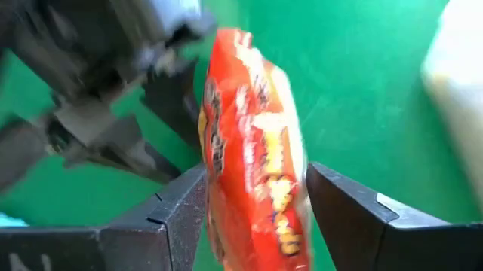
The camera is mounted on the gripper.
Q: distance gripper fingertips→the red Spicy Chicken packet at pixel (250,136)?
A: 22mm
